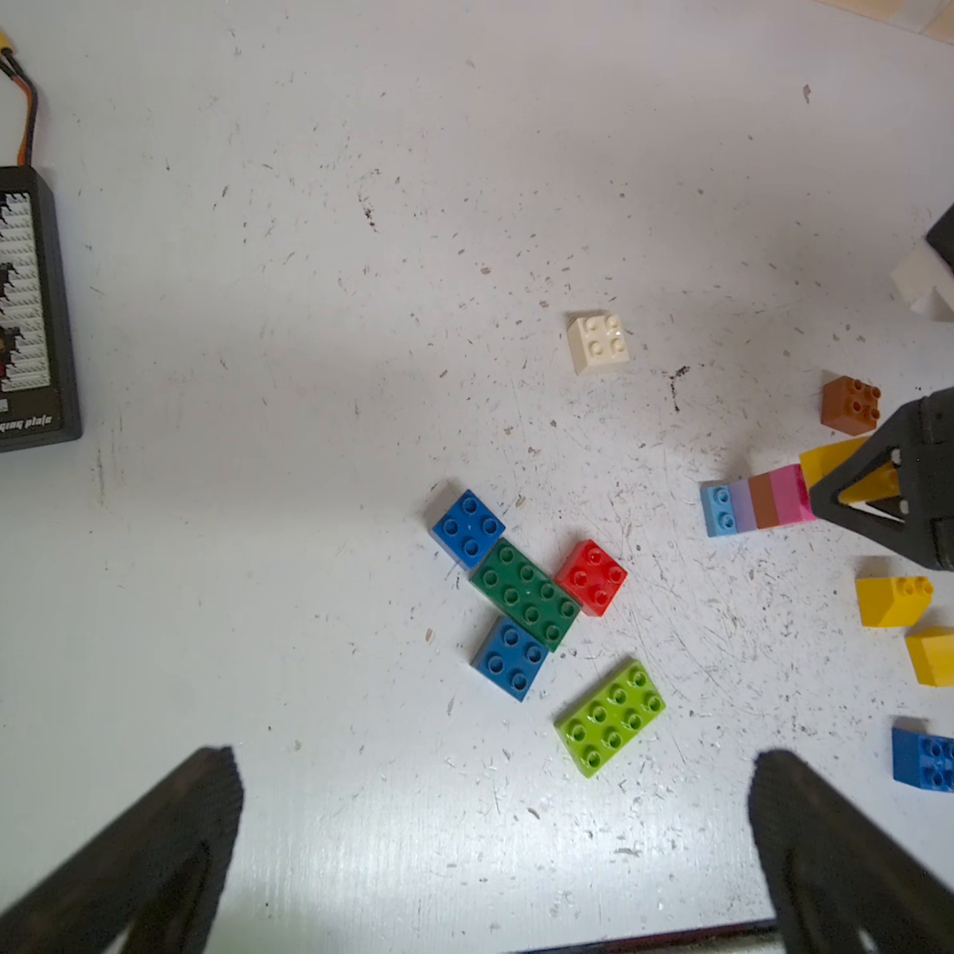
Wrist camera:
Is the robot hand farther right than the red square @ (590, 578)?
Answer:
no
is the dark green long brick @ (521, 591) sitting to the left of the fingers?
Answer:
no
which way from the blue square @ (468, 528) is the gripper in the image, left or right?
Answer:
right
